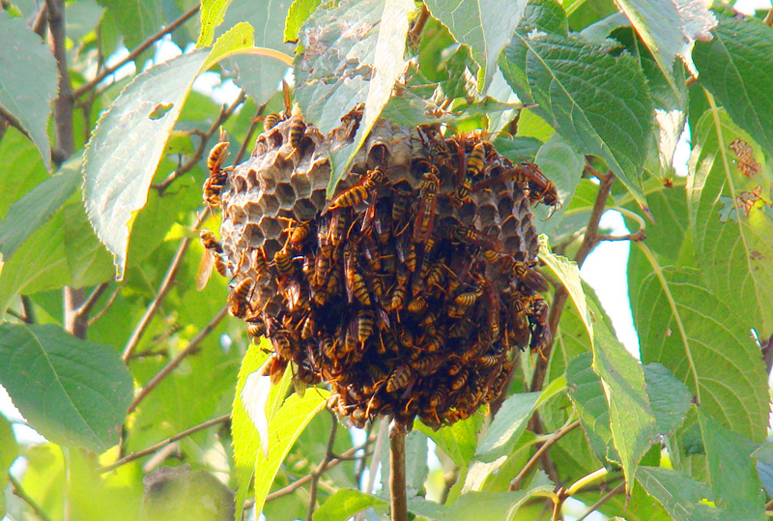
[request] Hey, how wide's the wasp at (426, 207)?
[reply] approx. 5 millimetres
[request] Teleop here, how wide is the nest envelope so I can set the jaws?
[reply] approx. 110 millimetres
[request] Tell me the distance from the viewpoint to the green leaf at (142, 144).
[reply] approx. 318 millimetres
[request] How long is the wasp at (426, 207), as best you can tell?
[reply] approx. 21 millimetres
[request] Please report the distance between the lens and the wasp at (426, 207).
[reply] approx. 328 millimetres
